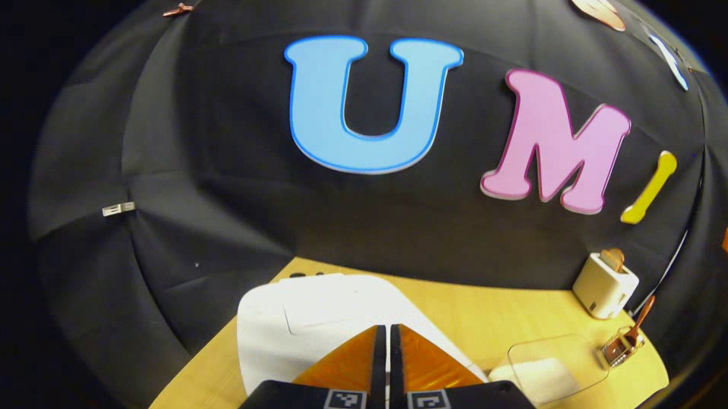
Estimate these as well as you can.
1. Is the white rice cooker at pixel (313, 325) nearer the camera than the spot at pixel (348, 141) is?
yes
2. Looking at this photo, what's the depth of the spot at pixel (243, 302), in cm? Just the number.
26.4
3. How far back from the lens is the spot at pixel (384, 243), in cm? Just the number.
58.8
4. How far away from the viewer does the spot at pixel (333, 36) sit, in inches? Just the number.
14.3
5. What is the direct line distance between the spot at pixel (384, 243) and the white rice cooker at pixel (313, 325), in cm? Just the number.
36.6
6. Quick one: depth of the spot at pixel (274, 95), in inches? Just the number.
17.1
